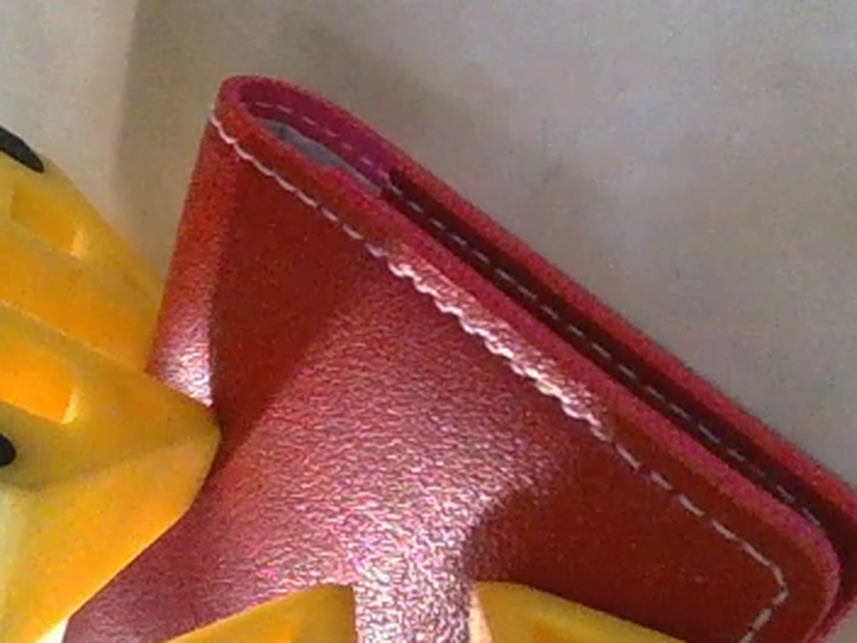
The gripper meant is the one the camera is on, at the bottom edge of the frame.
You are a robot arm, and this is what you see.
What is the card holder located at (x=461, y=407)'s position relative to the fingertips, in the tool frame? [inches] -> 0.2 inches right, 0.9 inches up and 0.2 inches forward
